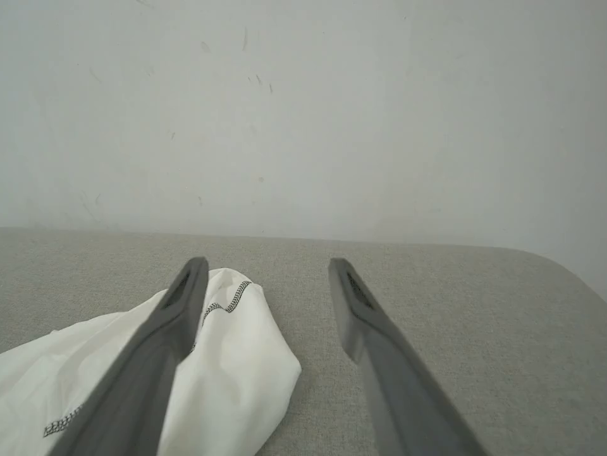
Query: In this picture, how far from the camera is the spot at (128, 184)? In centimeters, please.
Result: 56.6 centimeters
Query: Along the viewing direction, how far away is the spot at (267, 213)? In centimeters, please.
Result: 59.2 centimeters
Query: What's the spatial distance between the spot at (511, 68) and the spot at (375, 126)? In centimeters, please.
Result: 20.5 centimeters
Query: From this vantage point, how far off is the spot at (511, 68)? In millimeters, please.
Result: 497 millimeters
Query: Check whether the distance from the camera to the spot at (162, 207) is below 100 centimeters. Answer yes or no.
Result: yes
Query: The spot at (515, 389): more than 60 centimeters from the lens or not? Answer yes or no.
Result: no
